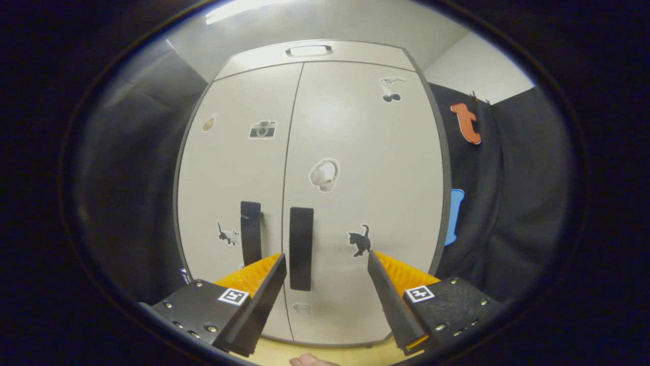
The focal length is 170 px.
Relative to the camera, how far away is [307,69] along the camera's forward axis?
9.90 inches

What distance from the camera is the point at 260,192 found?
242 mm

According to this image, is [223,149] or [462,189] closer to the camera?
[223,149]

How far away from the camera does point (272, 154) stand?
0.243 m

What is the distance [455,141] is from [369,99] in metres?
0.659

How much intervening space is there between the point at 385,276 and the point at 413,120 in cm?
26.3

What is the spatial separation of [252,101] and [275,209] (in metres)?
0.239

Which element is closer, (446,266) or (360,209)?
(360,209)

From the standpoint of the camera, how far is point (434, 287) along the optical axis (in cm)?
6.4

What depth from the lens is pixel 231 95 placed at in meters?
0.263

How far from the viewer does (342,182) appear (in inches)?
9.17

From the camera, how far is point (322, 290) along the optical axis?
230mm

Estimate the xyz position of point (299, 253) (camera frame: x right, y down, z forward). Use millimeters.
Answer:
(-36, 102, 202)

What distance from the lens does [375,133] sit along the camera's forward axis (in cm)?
23.3

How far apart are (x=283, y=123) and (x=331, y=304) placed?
1.240 feet

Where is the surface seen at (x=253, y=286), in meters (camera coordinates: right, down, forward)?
(-0.050, 0.078, 0.084)

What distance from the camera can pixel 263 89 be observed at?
0.254 m

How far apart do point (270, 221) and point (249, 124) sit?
197mm

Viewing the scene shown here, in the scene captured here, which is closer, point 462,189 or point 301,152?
point 301,152

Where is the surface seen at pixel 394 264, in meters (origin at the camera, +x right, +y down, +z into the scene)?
(0.061, 0.078, 0.120)

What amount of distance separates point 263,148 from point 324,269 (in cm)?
24.3
